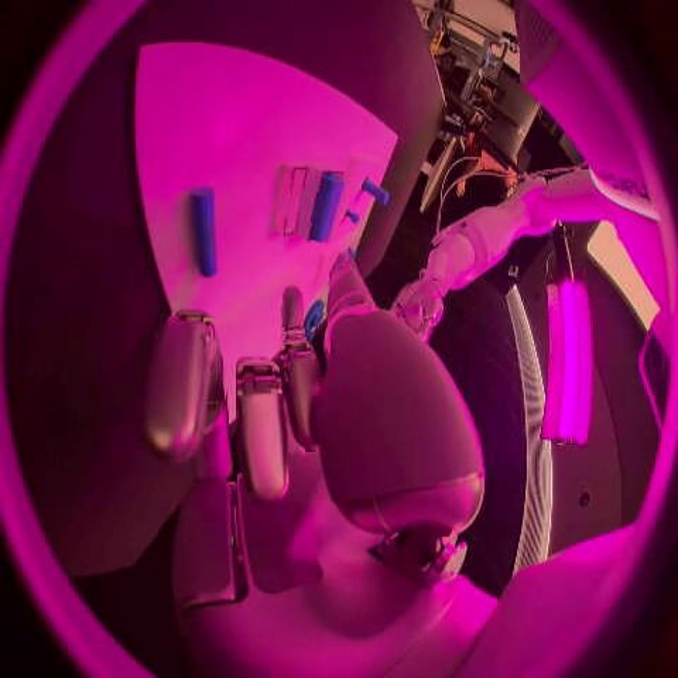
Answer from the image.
Relative to the camera, point (238, 143) sits at a depth of 90 mm.
The estimated depth of point (387, 165) from the camera is 308 mm.
The estimated distance from point (355, 218) to point (307, 204) is 119 mm.
